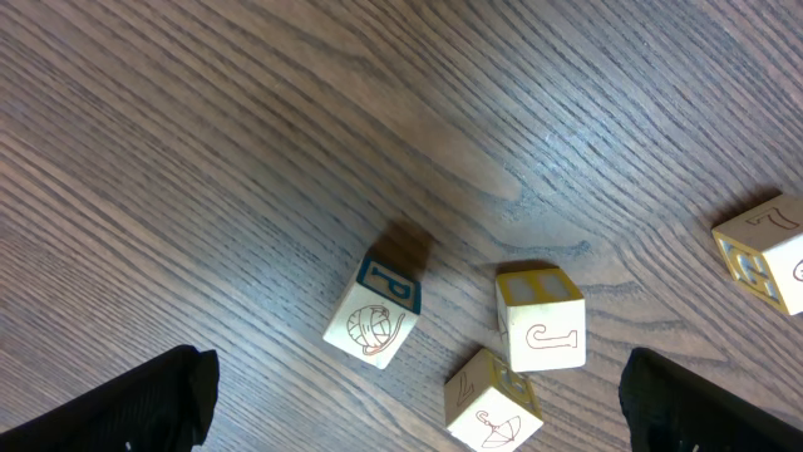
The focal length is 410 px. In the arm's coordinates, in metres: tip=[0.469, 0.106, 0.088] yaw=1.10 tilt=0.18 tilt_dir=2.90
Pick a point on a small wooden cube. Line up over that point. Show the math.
Small wooden cube: pixel (492, 402)
Where the gripper would land: (409, 244)
Gap right in the picture ≈ 0.036 m
Gap up in the picture ≈ -0.060 m
Picture right, in the arm's axes = (cos(yaw), sin(yaw)) = (cos(1.10), sin(1.10)) = (0.454, 0.891)
Picture up, in the arm's axes = (-sin(yaw), cos(yaw)) = (-0.891, 0.454)
Move = gap right · picture right + gap up · picture up = 0.036 · (0.454, 0.891) + (-0.060) · (-0.891, 0.454) = (0.070, 0.005) m
New position = tip + move = (0.469, 0.106) + (0.070, 0.005) = (0.539, 0.111) m
Distance to move = √(0.070² + 0.005²) = 0.070 m
Lined up before the move (within 0.02 m)? 0.070 ≥ 0.02, so no
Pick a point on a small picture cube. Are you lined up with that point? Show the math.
Small picture cube: pixel (540, 296)
Where the gripper would land: (409, 244)
Gap right in the picture ≈ 0.052 m
Gap up in the picture ≈ -0.013 m
Picture right, in the arm's axes = (cos(yaw), sin(yaw)) = (cos(1.10), sin(1.10)) = (0.454, 0.891)
Picture up, in the arm's axes = (-sin(yaw), cos(yaw)) = (-0.891, 0.454)
Move = gap right · picture right + gap up · picture up = 0.052 · (0.454, 0.891) + (-0.013) · (-0.891, 0.454) = (0.035, 0.040) m
New position = tip + move = (0.469, 0.106) + (0.035, 0.040) = (0.504, 0.146) m
Distance to move = √(0.035² + 0.040²) = 0.053 m
Lined up (within 0.02 m)? 0.053 ≥ 0.02, so no
